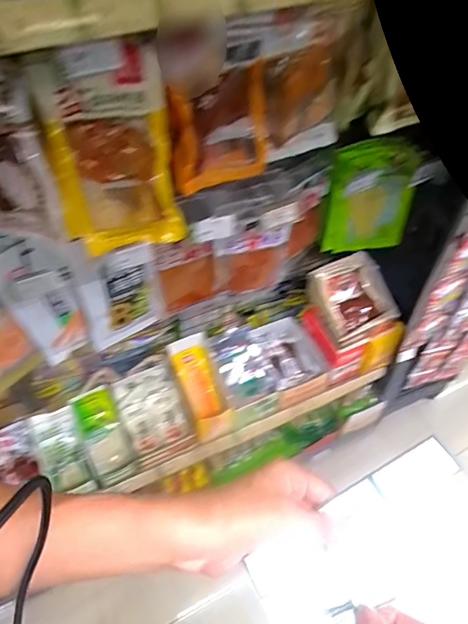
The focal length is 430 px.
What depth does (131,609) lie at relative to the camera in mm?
1252

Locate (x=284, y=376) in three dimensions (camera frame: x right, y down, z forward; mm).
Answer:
(133, 168, 1132)

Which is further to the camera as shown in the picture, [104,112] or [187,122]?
[187,122]

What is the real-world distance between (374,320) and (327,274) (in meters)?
0.16

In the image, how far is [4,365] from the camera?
76.3 centimetres

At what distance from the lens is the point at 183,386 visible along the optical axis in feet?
3.46

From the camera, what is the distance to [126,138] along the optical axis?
526mm

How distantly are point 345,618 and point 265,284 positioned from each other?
0.69m

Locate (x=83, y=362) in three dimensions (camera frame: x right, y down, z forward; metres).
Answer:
(-0.367, 0.123, 1.058)

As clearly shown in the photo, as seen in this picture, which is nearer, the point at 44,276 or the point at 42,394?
the point at 44,276

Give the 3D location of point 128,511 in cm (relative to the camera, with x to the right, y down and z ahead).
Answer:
(-7.9, 15.0, 32.5)

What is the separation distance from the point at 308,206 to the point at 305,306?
1.264 ft

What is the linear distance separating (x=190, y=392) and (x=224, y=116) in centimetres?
65.5

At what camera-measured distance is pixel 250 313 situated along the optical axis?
125.0 centimetres

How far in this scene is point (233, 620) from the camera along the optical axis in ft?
3.95

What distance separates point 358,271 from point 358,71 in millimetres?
507

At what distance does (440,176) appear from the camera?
0.90 metres

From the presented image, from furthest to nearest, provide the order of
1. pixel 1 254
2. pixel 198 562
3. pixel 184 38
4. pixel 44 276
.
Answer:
pixel 1 254, pixel 44 276, pixel 184 38, pixel 198 562

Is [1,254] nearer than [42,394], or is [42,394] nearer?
[1,254]

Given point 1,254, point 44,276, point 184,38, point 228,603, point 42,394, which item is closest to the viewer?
point 184,38

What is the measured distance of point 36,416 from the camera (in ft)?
3.21

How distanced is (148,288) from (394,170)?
552mm

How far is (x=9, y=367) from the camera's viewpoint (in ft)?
2.53
